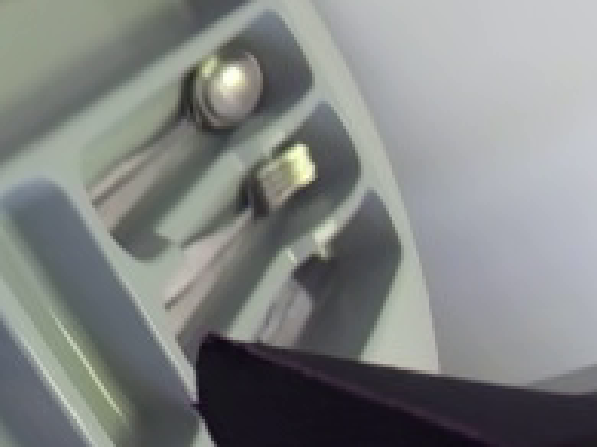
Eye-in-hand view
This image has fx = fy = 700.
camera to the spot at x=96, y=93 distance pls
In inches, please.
13.1
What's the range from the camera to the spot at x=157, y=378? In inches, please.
10.5
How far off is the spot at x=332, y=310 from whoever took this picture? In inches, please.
17.3
